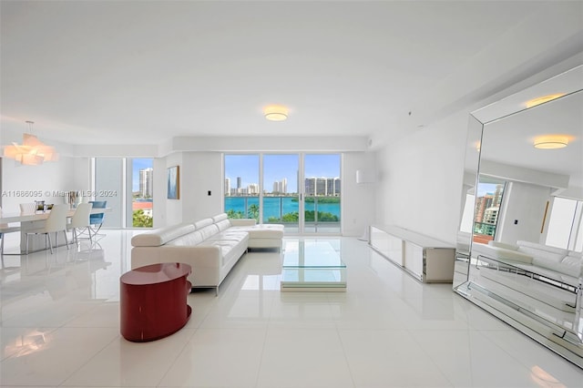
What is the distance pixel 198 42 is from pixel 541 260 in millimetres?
3731

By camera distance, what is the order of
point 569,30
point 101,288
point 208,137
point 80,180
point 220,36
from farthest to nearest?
point 80,180 > point 208,137 > point 101,288 > point 220,36 > point 569,30

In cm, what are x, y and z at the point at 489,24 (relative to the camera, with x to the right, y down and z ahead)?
(170, -145, 224)

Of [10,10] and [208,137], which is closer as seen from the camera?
[10,10]

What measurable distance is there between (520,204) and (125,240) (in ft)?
24.5

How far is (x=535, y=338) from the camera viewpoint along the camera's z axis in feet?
6.88

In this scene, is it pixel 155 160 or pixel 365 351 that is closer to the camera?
pixel 365 351

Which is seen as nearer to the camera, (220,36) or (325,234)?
(220,36)

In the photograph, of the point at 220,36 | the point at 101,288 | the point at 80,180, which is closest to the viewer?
the point at 220,36

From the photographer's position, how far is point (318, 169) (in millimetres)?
7344

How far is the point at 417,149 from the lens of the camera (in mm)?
4805

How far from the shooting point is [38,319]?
245cm

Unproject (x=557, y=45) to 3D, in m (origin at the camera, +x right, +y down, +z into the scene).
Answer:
(1.98, -1.11, 1.95)

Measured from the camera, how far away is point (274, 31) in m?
2.39

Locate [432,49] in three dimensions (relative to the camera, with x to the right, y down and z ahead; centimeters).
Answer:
(143, -146, 265)

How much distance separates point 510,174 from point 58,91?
19.2ft

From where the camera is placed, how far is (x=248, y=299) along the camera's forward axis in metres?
2.91

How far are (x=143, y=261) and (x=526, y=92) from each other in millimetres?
4335

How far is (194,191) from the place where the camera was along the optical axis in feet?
23.1

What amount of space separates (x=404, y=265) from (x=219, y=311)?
2890 millimetres

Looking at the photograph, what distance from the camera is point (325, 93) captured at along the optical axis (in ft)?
12.6

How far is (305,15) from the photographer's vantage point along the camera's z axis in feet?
7.16

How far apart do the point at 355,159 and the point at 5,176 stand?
8630 mm
